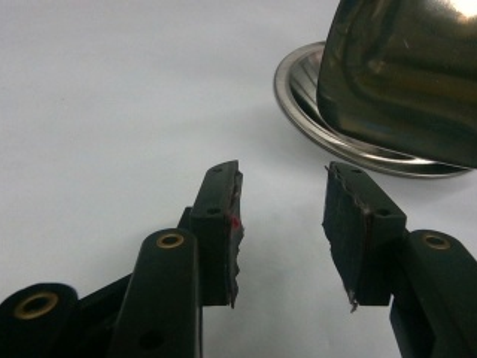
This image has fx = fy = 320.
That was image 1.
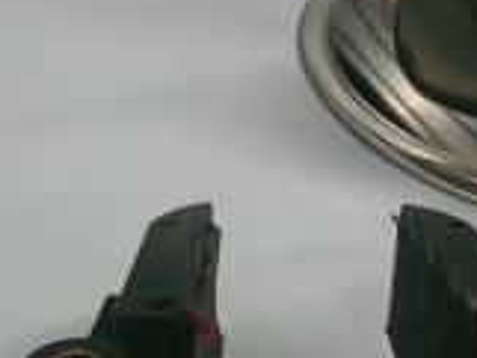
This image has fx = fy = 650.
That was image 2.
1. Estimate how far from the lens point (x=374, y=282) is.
It's 15.0 cm away.
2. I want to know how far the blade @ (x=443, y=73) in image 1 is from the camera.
It's roughly 12.6 cm from the lens.
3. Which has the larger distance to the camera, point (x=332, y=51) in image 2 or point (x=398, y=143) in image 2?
Farther: point (x=332, y=51) in image 2
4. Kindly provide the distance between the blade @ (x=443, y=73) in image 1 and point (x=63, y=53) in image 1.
Close to 23.2 cm.
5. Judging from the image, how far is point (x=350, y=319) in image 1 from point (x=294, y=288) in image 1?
approx 2.4 cm
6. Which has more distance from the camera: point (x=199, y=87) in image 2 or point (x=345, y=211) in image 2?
Point (x=199, y=87) in image 2.
